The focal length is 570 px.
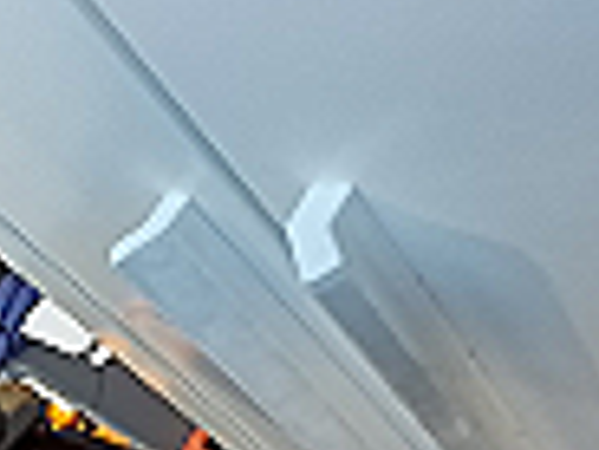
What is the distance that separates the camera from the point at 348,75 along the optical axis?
110 millimetres

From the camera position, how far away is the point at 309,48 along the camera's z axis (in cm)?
11.0

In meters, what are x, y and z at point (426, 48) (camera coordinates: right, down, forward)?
(0.021, -0.029, 0.098)

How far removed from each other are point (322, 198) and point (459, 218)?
3.1 cm

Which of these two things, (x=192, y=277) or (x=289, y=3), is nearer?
(x=289, y=3)

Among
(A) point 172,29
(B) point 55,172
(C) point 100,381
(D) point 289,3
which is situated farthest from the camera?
(C) point 100,381

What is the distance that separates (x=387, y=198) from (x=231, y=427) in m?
0.443

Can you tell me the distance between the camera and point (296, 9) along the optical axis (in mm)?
104

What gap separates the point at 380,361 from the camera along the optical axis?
0.136m

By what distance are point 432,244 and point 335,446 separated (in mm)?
132

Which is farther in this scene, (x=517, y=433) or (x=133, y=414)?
(x=133, y=414)

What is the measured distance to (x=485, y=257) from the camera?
13.5 cm

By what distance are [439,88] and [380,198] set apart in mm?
38

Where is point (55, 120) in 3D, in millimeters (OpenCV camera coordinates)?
(-87, -37, 193)

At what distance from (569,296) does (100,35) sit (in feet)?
0.409

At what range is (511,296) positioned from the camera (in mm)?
142

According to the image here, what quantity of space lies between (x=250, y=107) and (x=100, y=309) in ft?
1.123

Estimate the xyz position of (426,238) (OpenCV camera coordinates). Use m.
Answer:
(0.029, 0.003, 0.139)

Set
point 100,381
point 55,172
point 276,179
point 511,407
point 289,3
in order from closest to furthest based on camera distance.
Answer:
point 289,3, point 276,179, point 511,407, point 55,172, point 100,381

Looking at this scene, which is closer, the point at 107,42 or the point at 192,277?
the point at 107,42

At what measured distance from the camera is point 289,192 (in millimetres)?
152

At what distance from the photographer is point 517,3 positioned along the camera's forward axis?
0.085 m

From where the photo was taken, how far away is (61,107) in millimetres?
180
